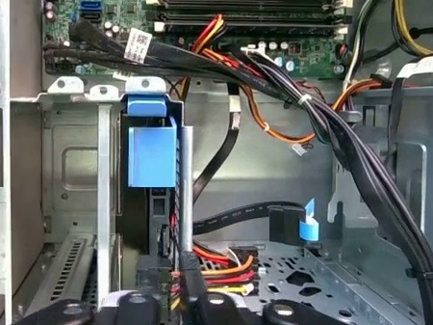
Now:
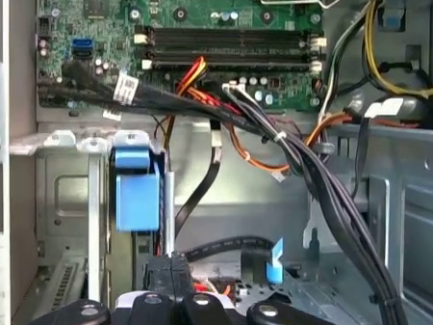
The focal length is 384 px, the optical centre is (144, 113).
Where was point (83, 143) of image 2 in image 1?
[92, 91]
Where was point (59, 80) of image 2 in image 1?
[66, 44]
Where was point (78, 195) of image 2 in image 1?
[87, 168]
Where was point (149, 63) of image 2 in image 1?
[162, 25]
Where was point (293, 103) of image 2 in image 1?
[316, 71]
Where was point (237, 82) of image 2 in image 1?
[256, 46]
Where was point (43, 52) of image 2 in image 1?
[50, 15]
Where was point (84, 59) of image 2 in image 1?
[92, 22]
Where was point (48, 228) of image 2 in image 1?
[55, 202]
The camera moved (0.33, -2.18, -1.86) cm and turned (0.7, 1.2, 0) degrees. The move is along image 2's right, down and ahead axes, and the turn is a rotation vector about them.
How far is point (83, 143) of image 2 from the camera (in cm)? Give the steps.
Match in image 1: (92, 91)
Lens distortion: small
Corrected for the turn = (92, 91) rotated by (-0.7, -1.2, 0) degrees = (84, 96)
Shift in y = 96 − 143 = -47 px
Pixels from centre = 96 − 113 = -17 px
Depth = (focal length × move down − pixels from centre × move ahead) / shift = (384 × (-2.18) − (-17) × (-1.86)) / (-47) = (-837.12 − 31.62) / (-47) = -868.74 / (-47) = 18.5 cm
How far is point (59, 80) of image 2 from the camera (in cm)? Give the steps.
Match in image 1: (66, 44)
Lens distortion: small
Corrected for the turn = (66, 44) rotated by (-0.7, -1.2, 0) degrees = (58, 49)
Shift in y = 49 − 80 = -31 px
Pixels from centre = 49 − 113 = -64 px
Depth = (focal length × move down − pixels from centre × move ahead) / shift = (384 × (-2.18) − (-64) × (-1.86)) / (-31) = (-837.12 − 119.04) / (-31) = -956.16 / (-31) = 30.8 cm
